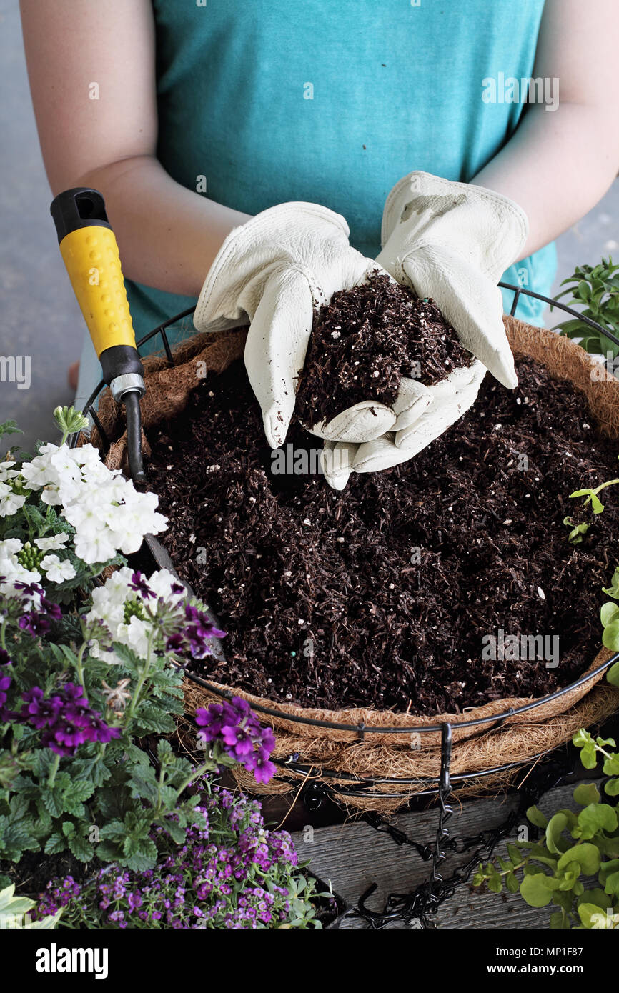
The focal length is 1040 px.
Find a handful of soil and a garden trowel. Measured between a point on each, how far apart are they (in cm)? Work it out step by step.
Handful of soil: at (374, 348), depth ≈ 63.4 cm
Garden trowel: at (102, 302), depth ≈ 64.5 cm
Gap across the image ≈ 17.0 cm
Depth gap = 64.5 - 63.4 = 1.1 cm
Straight-line distance = √(gap across the image² + depth gap²) = √(17.0² + 1.1²) = 17.0 cm
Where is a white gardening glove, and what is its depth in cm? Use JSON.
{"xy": [463, 291], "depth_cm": 66.1}
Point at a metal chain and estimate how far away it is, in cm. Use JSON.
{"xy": [445, 843], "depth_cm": 61.3}
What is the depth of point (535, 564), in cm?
65.6
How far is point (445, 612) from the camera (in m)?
0.640
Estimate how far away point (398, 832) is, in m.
0.620
